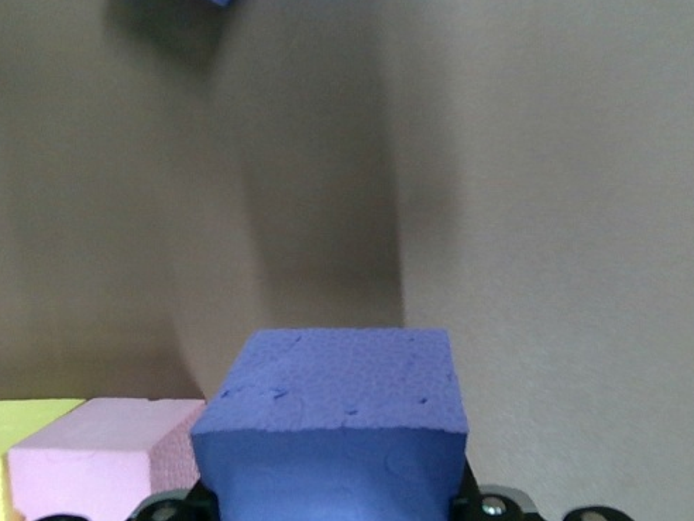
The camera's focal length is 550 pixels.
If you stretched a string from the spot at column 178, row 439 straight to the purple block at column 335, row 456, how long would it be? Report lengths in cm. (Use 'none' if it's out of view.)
15.5
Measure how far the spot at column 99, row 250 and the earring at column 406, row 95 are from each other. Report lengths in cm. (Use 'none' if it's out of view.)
none
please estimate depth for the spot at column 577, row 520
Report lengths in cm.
10.6
